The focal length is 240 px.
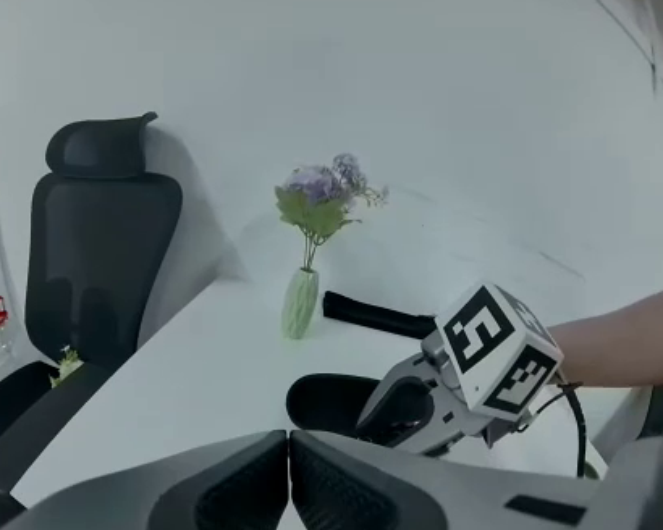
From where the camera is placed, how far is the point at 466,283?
65.3cm

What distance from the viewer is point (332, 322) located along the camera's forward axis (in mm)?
538

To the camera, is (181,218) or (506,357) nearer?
(506,357)

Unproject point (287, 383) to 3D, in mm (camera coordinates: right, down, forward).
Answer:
(-60, 167, 312)

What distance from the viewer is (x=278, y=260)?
615 mm

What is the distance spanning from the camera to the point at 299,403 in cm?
25.3

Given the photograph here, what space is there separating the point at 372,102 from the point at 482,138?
28.1 centimetres

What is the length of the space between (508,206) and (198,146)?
798 mm

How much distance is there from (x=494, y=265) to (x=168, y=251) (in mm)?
901

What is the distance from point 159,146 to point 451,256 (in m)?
0.802

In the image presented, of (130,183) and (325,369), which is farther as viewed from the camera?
(130,183)

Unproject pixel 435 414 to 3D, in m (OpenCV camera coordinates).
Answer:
(0.096, 0.125, 0.183)

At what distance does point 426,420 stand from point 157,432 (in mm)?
268

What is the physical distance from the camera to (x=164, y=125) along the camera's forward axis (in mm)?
505

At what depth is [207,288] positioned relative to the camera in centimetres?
53.3

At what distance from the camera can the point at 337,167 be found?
396 millimetres

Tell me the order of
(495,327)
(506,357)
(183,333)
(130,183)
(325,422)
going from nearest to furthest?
(506,357) < (495,327) < (325,422) < (183,333) < (130,183)

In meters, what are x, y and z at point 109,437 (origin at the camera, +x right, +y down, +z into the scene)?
(-0.219, 0.165, 0.142)

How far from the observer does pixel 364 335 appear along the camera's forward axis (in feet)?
1.717

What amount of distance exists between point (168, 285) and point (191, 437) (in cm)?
55.6

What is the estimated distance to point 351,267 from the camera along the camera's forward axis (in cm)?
63.1

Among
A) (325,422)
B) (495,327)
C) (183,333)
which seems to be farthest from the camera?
(183,333)

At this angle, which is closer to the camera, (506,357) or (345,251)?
(506,357)
